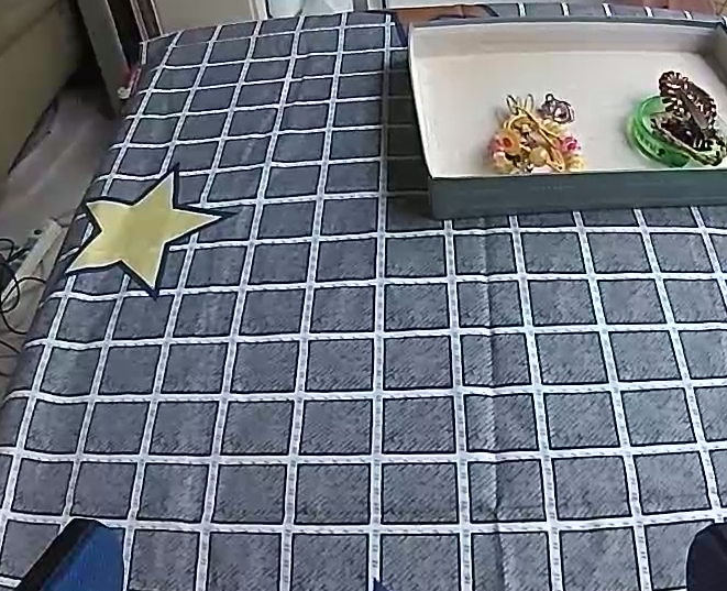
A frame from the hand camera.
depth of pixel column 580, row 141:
47.8 centimetres
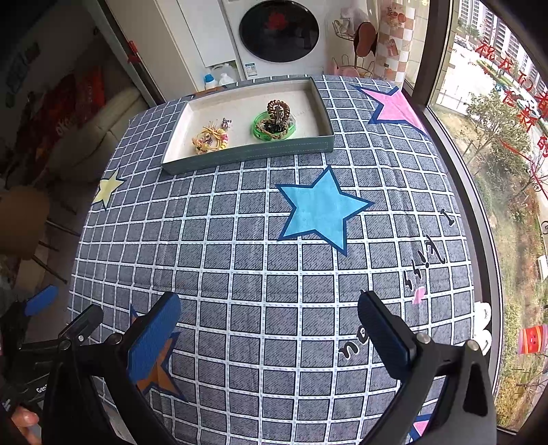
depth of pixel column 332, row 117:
34.2 centimetres
